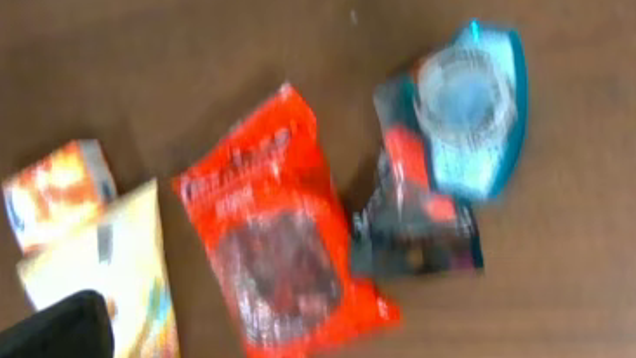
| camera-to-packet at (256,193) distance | 34 centimetres. |
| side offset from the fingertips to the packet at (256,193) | Left 8 centimetres. |
